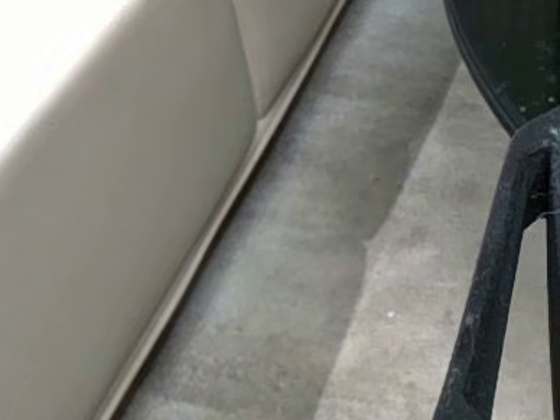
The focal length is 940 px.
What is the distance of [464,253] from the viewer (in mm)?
1050

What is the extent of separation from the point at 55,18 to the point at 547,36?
0.380 meters

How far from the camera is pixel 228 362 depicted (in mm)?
1017

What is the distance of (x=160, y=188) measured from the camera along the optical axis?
2.896 ft

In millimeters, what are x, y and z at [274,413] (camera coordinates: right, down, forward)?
(-1, 203, 964)

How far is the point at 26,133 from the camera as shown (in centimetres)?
69.9

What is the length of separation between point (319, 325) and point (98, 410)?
0.866 feet

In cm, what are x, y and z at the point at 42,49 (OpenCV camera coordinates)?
(-16.8, -11.7, 74.3)

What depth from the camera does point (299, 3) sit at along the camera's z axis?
111.4 cm

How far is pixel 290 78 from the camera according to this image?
1158 millimetres

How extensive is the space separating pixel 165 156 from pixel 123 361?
183mm

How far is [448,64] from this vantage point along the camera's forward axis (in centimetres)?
128.7

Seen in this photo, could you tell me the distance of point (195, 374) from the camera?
40.08 inches

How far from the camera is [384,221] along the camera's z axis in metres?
1.112

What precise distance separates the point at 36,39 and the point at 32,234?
14.7 cm

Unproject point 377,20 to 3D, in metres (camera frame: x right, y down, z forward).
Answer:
(0.144, -0.275, 1.383)
